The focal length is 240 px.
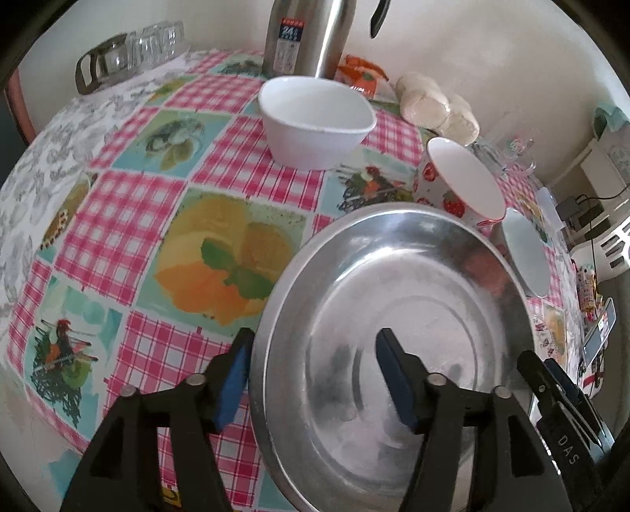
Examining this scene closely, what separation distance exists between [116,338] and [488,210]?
1.135ft

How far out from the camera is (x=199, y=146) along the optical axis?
213 mm

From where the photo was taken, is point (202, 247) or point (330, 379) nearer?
point (330, 379)

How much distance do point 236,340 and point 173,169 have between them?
0.194 m

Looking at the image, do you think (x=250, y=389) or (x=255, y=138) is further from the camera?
(x=255, y=138)

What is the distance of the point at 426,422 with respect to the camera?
0.195 feet

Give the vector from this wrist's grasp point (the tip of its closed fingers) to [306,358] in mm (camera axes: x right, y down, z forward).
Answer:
(-4, 16, 2)

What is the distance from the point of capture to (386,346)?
102 millimetres

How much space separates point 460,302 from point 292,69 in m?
0.379

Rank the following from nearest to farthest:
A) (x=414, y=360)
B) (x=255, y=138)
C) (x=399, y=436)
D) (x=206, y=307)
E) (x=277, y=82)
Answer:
(x=414, y=360) < (x=399, y=436) < (x=206, y=307) < (x=277, y=82) < (x=255, y=138)

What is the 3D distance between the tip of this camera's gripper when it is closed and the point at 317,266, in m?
0.037

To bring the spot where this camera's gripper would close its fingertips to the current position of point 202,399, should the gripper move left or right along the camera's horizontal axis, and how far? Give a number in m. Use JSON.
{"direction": "left", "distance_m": 0.037}

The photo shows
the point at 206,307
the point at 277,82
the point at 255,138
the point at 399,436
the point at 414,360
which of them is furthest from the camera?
the point at 255,138

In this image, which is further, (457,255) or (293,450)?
(457,255)

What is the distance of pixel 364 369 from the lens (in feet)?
0.459

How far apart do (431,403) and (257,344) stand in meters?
0.075

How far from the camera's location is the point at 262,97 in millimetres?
172

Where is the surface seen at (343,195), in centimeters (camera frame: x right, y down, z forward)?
(2.8, -7.2, 22.3)

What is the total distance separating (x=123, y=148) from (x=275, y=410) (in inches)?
12.26

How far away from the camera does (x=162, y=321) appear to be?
0.481 feet

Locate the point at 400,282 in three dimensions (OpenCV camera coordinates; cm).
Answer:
(6.3, 0.9, 16.7)

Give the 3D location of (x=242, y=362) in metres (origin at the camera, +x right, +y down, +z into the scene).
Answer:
(-0.030, 0.039, 0.094)

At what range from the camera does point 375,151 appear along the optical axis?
262mm

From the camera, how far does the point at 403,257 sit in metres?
0.173

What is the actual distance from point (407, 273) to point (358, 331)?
0.060 m

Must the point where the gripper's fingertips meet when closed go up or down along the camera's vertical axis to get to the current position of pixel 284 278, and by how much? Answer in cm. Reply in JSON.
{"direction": "up", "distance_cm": 3.1}

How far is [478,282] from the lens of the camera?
17.3 centimetres
